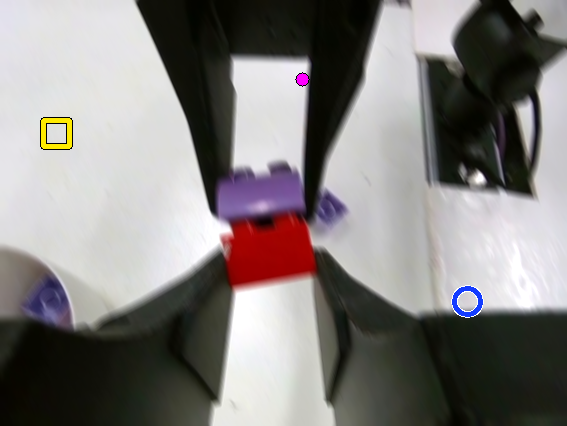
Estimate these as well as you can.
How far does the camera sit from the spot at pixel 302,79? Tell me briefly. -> Its depth is about 45.1 cm.
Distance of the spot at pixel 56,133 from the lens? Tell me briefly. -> Looks like 39.6 cm.
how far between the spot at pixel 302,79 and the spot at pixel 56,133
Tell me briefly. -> Just about 30.3 cm.
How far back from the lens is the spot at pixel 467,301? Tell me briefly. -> Depth: 34.1 cm.
